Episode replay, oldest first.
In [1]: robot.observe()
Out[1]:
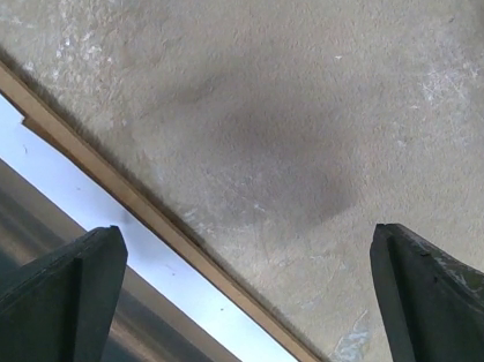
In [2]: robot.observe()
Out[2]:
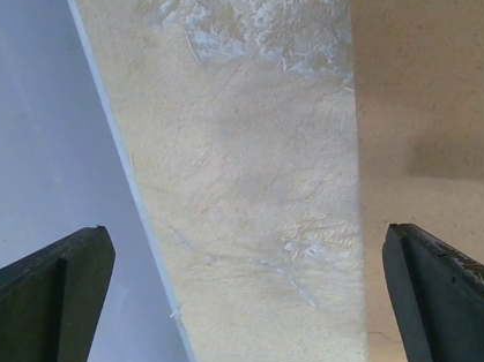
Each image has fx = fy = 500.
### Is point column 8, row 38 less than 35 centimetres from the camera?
Yep

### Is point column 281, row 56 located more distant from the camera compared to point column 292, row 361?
Nope

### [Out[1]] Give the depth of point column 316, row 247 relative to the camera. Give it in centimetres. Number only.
17

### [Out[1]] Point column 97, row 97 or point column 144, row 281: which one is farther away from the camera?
point column 144, row 281

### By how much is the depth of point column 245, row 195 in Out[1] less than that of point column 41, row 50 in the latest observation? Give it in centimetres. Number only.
7

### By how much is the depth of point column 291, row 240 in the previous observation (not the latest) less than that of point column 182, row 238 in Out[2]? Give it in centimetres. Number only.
7

